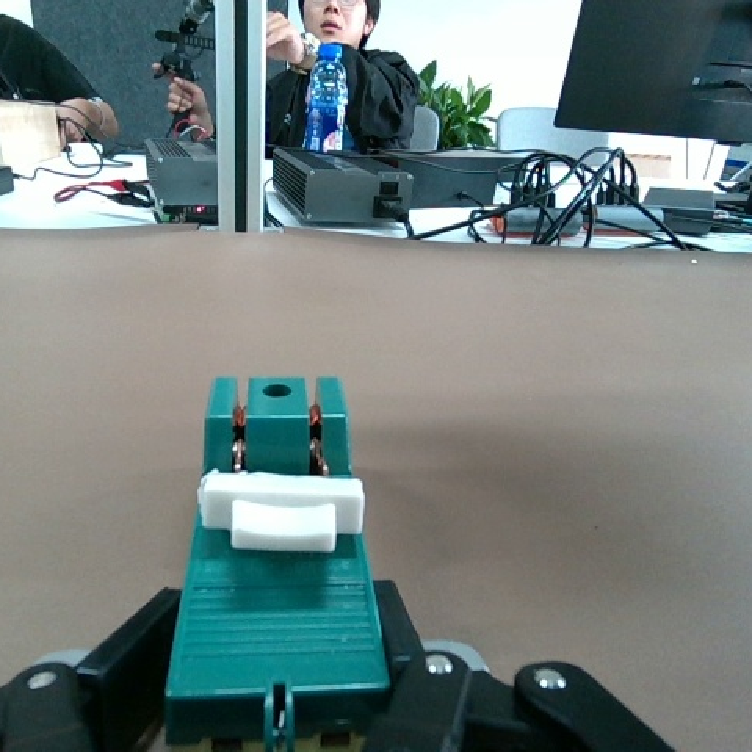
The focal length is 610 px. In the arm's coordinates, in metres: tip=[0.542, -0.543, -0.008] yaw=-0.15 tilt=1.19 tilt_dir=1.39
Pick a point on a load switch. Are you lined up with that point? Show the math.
Load switch: pixel (273, 603)
Going straight down, the gripper lands at: (277, 612)
Offset right in the picture ~ 0.000 m
Offset up in the picture ~ -0.024 m
Picture right, in the arm's axes = (cos(yaw), sin(yaw)) = (cos(-0.15), sin(-0.15)) = (0.989, -0.149)
Picture up, in the arm's axes = (-sin(yaw), cos(yaw)) = (0.149, 0.989)
Move = offset right * picture right + offset up * picture up = 0.000 * (0.989, -0.149) + (-0.024) * (0.149, 0.989) = (-0.004, -0.024) m
Goal = tip + move = (0.542, -0.543) + (-0.004, -0.024) = (0.538, -0.567) m
Length of the move = sqrt((-0.004)**2 + (-0.024)**2) = 0.024 m
Lined up (within 0.02 m)? 0.024 >= 0.02, so no
